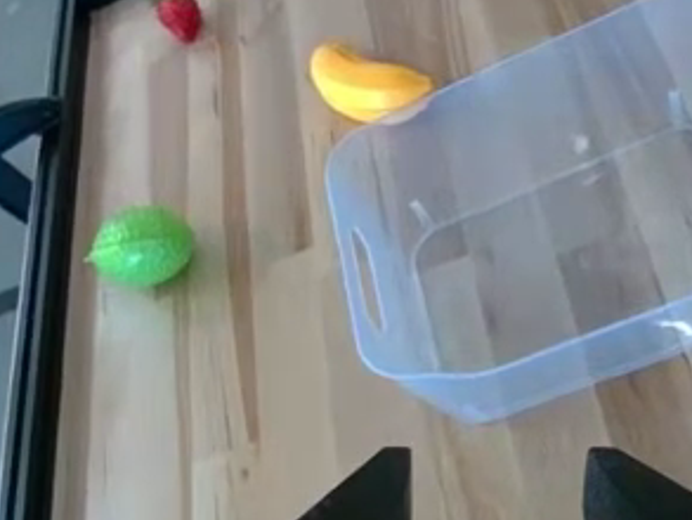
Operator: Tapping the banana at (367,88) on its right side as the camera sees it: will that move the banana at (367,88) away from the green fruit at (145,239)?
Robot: No
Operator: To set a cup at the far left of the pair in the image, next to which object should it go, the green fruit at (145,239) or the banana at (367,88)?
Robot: The green fruit
